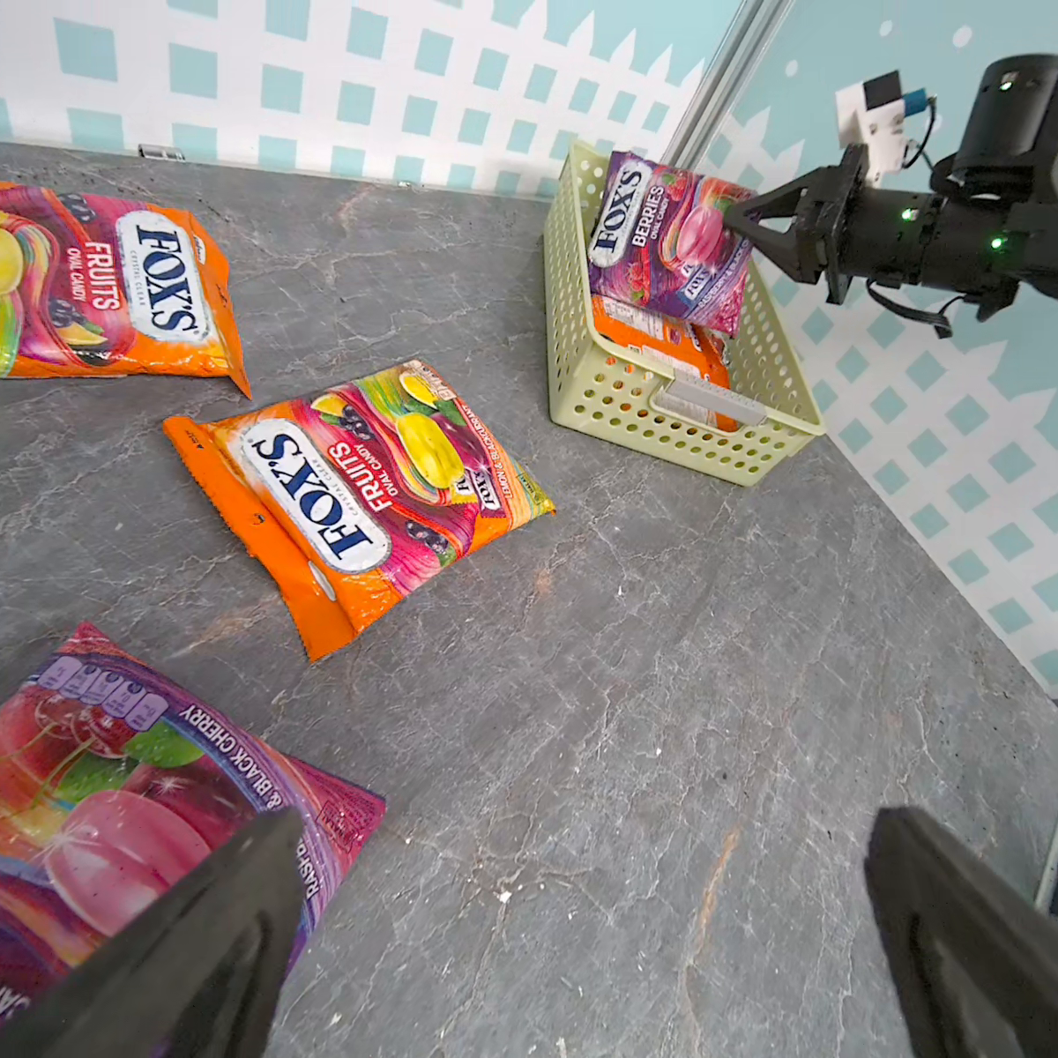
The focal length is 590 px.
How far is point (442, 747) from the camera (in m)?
0.279
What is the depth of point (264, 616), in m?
0.277
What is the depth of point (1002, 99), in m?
0.355
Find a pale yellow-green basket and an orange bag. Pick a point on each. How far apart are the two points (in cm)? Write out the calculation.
Pale yellow-green basket: pixel (608, 380), depth: about 40.2 cm
Orange bag: pixel (361, 482), depth: about 31.9 cm
Gap across the image: about 15.4 cm
Depth gap = 40.2 - 31.9 = 8.3 cm
Distance = sqrt(gap across the image^2 + depth gap^2) = sqrt(15.4^2 + 8.3^2) = 17.5 cm
